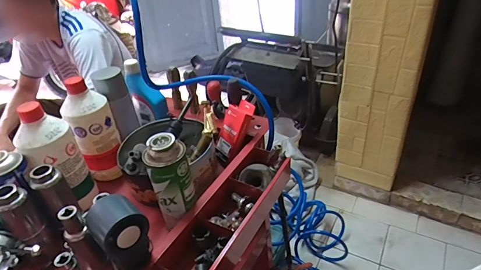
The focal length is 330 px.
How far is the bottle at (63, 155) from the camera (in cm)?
59.7
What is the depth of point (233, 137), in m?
0.690
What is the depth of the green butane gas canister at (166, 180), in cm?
54.0
